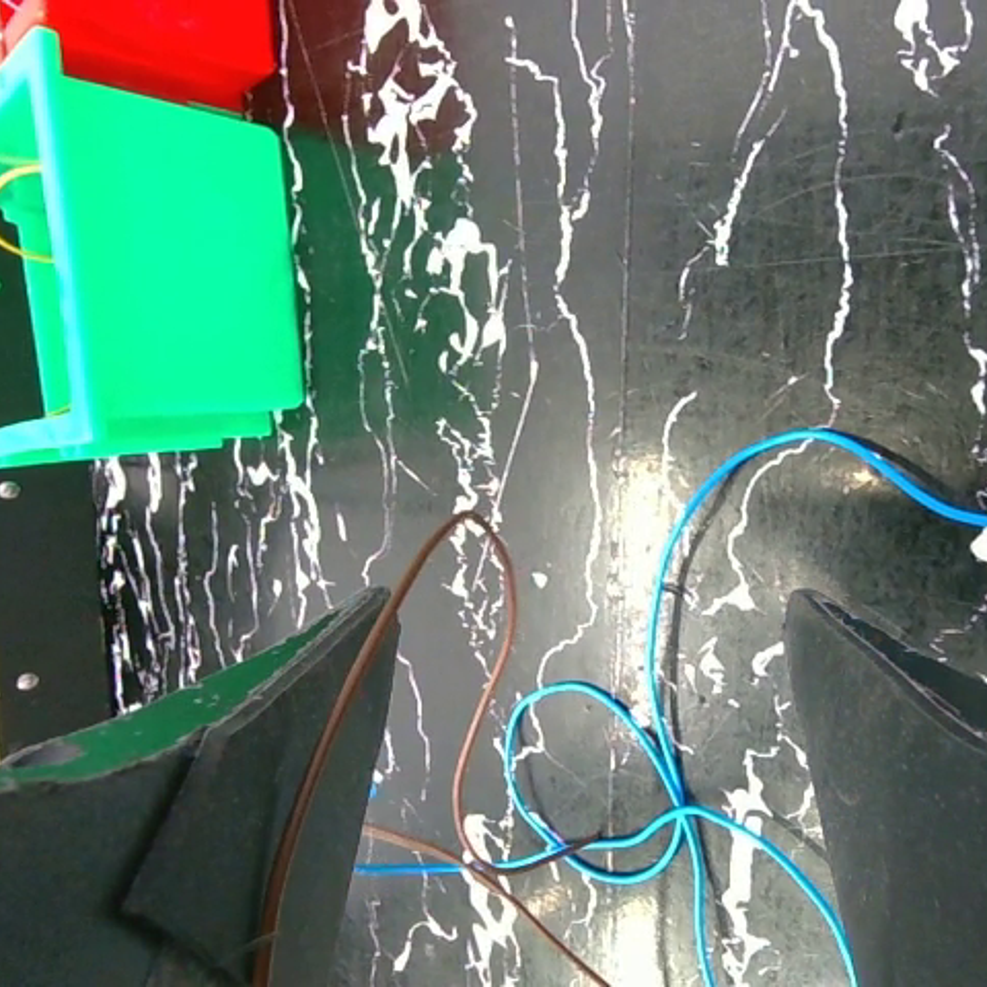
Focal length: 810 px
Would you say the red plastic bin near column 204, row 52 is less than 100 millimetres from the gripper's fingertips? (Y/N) N
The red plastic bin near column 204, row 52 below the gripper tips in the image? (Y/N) N
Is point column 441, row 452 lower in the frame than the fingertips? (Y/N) N
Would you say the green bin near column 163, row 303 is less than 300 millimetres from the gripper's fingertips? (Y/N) Y
